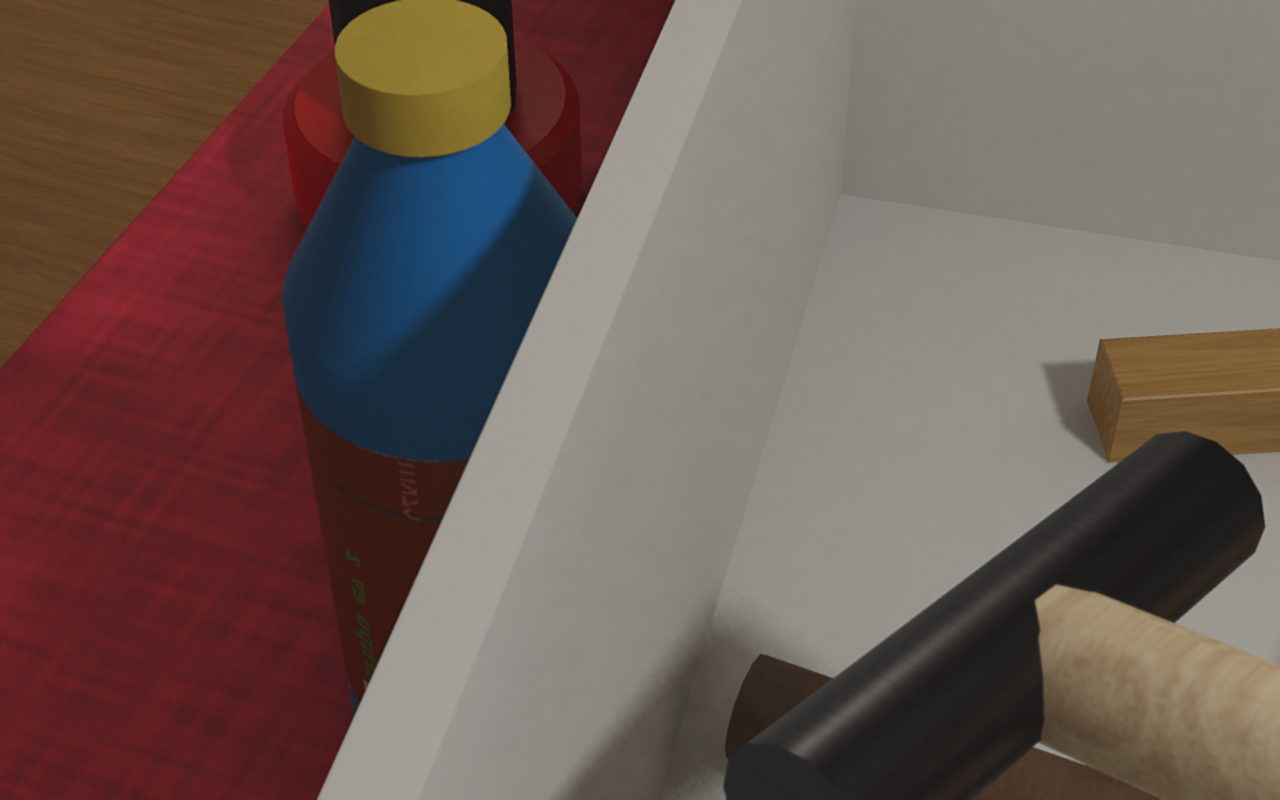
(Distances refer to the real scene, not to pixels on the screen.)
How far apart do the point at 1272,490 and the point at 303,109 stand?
289mm

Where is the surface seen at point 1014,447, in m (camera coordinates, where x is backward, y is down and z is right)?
(-0.522, 0.012, 0.098)

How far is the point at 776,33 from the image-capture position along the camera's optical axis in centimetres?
42.2

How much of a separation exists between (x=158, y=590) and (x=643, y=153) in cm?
21.4

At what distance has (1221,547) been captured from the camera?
33.2cm

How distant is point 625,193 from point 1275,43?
0.881ft

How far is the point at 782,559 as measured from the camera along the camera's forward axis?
1.624 feet

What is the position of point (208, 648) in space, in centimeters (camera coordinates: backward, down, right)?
(-48.0, 6.0, -10.4)

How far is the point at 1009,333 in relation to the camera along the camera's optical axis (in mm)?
555

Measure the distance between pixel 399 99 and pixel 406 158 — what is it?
0.01 m

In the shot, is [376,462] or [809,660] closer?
[376,462]

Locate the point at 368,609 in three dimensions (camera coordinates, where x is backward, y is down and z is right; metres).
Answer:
(-0.415, 0.044, -0.057)

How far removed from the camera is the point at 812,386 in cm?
54.0

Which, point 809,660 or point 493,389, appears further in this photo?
point 809,660

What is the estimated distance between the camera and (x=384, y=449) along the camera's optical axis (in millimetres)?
376

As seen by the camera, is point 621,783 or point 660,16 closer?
point 621,783

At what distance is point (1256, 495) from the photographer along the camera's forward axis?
0.34 metres

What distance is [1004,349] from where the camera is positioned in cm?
55.0

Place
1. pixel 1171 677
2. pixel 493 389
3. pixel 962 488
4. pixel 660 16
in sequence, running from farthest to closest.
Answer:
pixel 660 16
pixel 962 488
pixel 493 389
pixel 1171 677

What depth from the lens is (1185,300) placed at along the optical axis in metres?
0.56

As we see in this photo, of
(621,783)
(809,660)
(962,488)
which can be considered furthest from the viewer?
(962,488)

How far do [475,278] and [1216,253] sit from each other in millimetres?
296

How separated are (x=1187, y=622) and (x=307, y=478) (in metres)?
0.23
